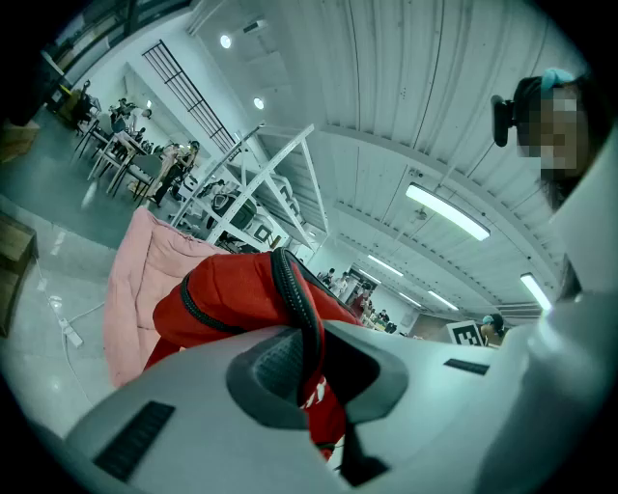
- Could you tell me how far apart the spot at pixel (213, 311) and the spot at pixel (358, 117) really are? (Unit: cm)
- They're about 213.1 centimetres apart.
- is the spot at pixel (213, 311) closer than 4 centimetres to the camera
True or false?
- false
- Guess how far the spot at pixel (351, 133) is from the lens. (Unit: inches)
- I'd say 60.0 inches.
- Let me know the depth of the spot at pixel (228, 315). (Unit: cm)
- It's roughly 9.9 centimetres from the lens.
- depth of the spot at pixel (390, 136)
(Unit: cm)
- Roughly 133.0 centimetres from the viewpoint.
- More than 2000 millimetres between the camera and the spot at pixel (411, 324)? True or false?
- true
